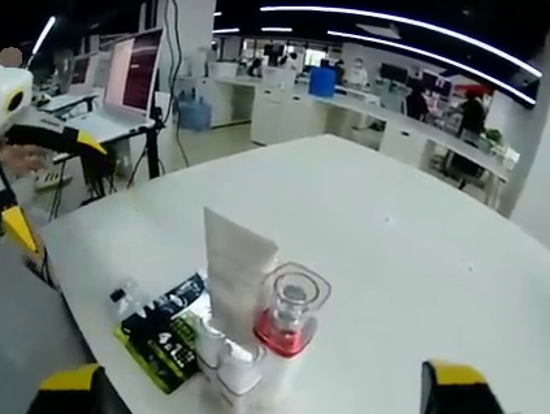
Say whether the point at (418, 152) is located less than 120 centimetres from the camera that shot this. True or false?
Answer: False.
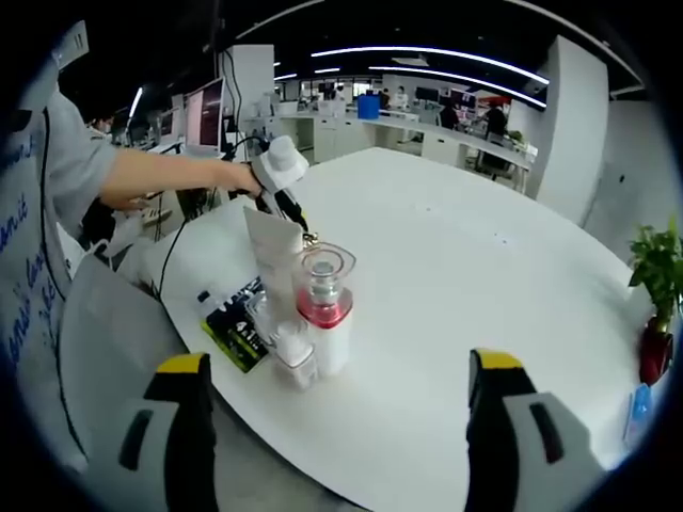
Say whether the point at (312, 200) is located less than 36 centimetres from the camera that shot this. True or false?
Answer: False.
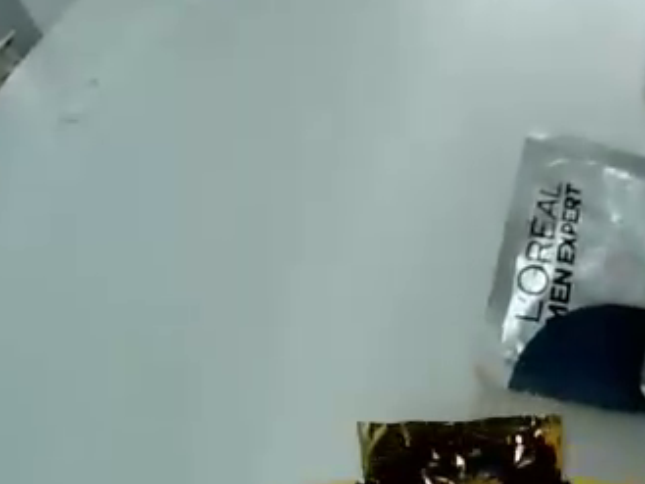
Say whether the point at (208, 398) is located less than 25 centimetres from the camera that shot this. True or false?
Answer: True.
